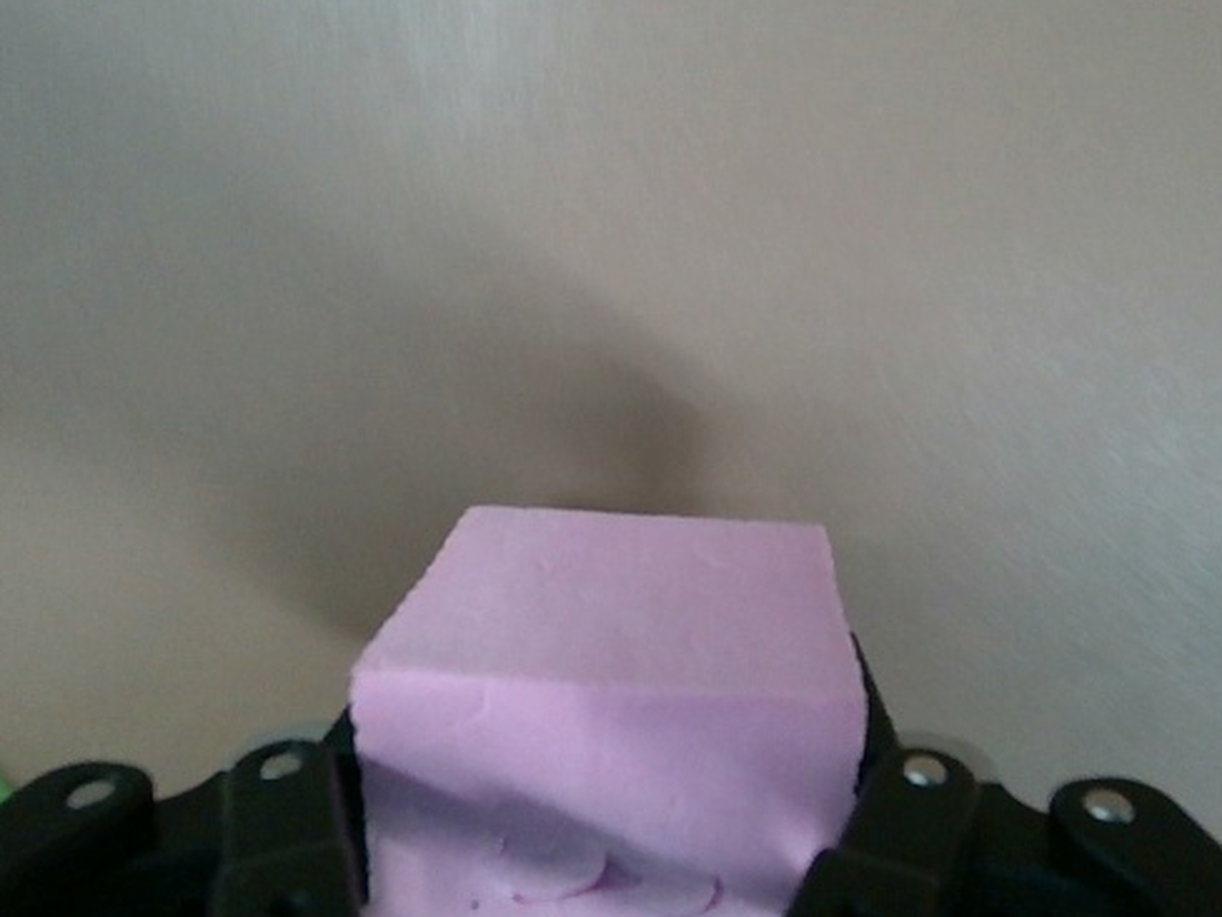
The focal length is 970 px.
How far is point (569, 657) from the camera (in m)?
0.119
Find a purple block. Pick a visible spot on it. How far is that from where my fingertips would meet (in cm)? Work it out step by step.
Where the fingertips would meet: pixel (630, 706), depth ≈ 16.4 cm
Purple block: pixel (609, 710), depth ≈ 11.3 cm
Forward = object depth - fingertip depth = 11.3 - 16.4 = -5.1 cm
Right of the fingertips ≈ 0.1 cm
Down from the fingertips ≈ -1.9 cm
Straight-line distance = sqrt(forward^2 + right^2 + down^2) = sqrt((-5.1)^2 + 0.1^2 + (-1.9)^2) = 5.4 cm
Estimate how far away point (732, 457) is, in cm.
20.9
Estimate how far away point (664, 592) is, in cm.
13.6
